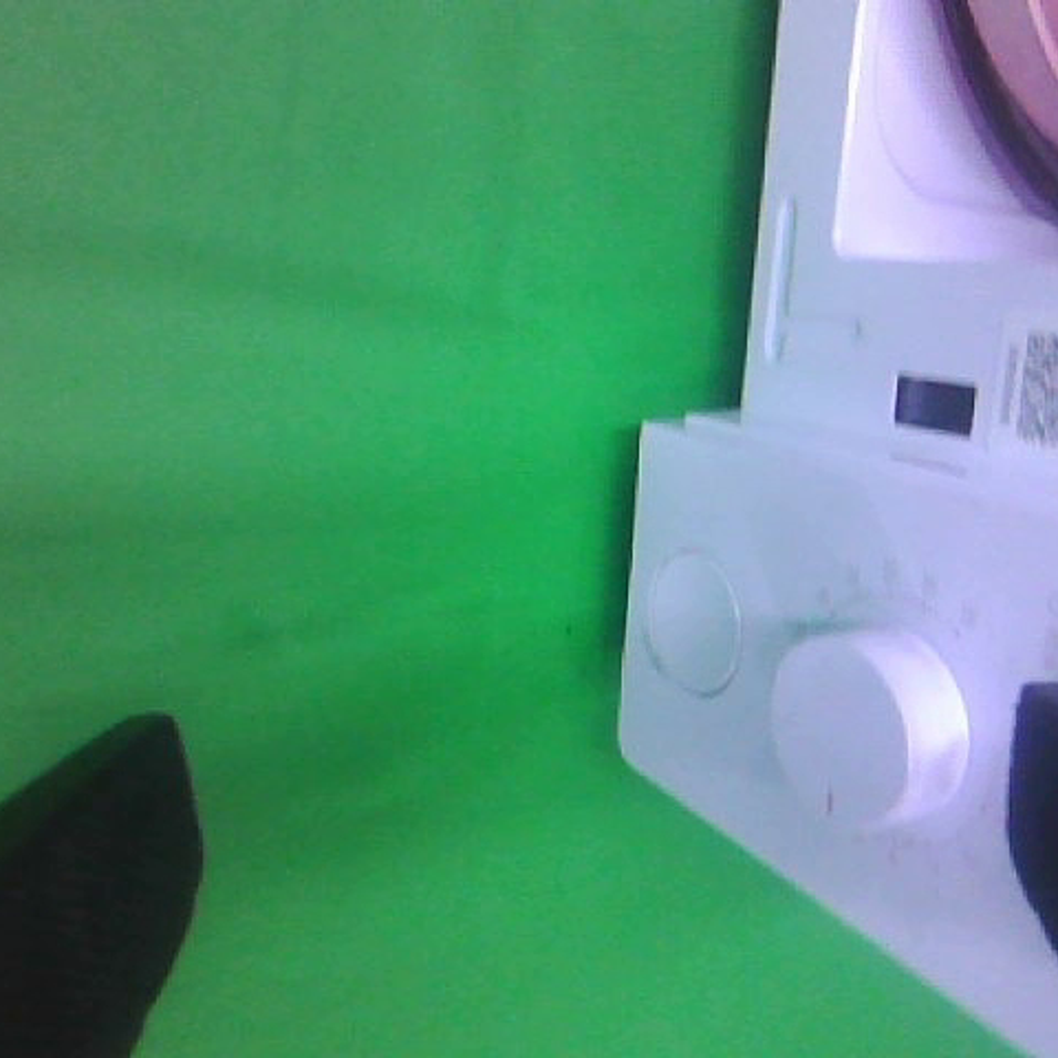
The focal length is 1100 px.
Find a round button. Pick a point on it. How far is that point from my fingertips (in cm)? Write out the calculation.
Where the fingertips would meet: pixel (589, 775), depth: about 12.0 cm
Round button: pixel (867, 704), depth: about 20.4 cm
Ahead = object depth - fingertip depth = 20.4 - 12.0 = 8.4 cm
Right of the fingertips: about 5.2 cm
Down from the fingertips: about 0.8 cm
Straight-line distance = sqrt(ahead^2 + right^2 + down^2) = sqrt(8.4^2 + 5.2^2 + 0.8^2) = 9.9 cm
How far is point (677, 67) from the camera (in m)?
0.27
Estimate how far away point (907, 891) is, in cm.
21.8
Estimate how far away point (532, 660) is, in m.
0.29
